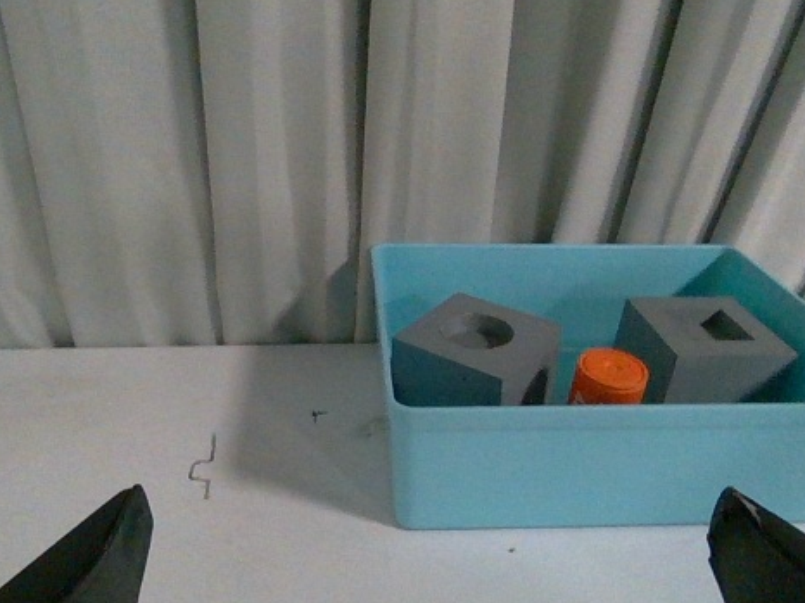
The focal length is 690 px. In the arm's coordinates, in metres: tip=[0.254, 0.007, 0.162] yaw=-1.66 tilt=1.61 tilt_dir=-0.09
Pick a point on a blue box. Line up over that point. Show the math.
Blue box: pixel (800, 448)
Going straight down, the gripper lands: below the image
Error right in the image ≈ 0.265 m
Error up in the image ≈ 0.254 m
Image right, in the arm's axes = (cos(yaw), sin(yaw)) = (cos(-1.66), sin(-1.66)) = (-0.089, -0.996)
Image up, in the arm's axes = (-sin(yaw), cos(yaw)) = (0.996, -0.089)
Move = error right × image right + error up × image up = 0.265 × (-0.089, -0.996) + 0.254 × (0.996, -0.089) = (0.229, -0.287) m
Target = tip + move = (0.254, 0.007) + (0.229, -0.287) = (0.483, -0.280) m
Distance to move = √(0.229² + (-0.287)²) = 0.367 m
Already lined up (within 0.02 m)? 0.367 ≥ 0.02, so no
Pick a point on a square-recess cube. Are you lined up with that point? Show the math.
Square-recess cube: pixel (475, 353)
Going straight down, the gripper lands: below the image
Error right in the image ≈ 0.080 m
Error up in the image ≈ 0.331 m
Image right, in the arm's axes = (cos(yaw), sin(yaw)) = (cos(-1.66), sin(-1.66)) = (-0.089, -0.996)
Image up, in the arm's axes = (-sin(yaw), cos(yaw)) = (0.996, -0.089)
Move = error right × image right + error up × image up = 0.080 × (-0.089, -0.996) + 0.331 × (0.996, -0.089) = (0.323, -0.109) m
Target = tip + move = (0.254, 0.007) + (0.323, -0.109) = (0.577, -0.102) m
Distance to move = √(0.323² + (-0.109)²) = 0.341 m
Lined up (within 0.02 m)? 0.341 ≥ 0.02, so no
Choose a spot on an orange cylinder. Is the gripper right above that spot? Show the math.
Orange cylinder: pixel (608, 375)
Going straight down, the gripper lands: below the image
Error right in the image ≈ 0.164 m
Error up in the image ≈ 0.310 m
Image right, in the arm's axes = (cos(yaw), sin(yaw)) = (cos(-1.66), sin(-1.66)) = (-0.089, -0.996)
Image up, in the arm's axes = (-sin(yaw), cos(yaw)) = (0.996, -0.089)
Move = error right × image right + error up × image up = 0.164 × (-0.089, -0.996) + 0.310 × (0.996, -0.089) = (0.294, -0.191) m
Target = tip + move = (0.254, 0.007) + (0.294, -0.191) = (0.548, -0.184) m
Distance to move = √(0.294² + (-0.191)²) = 0.351 m
Lined up (within 0.02 m)? 0.351 ≥ 0.02, so no
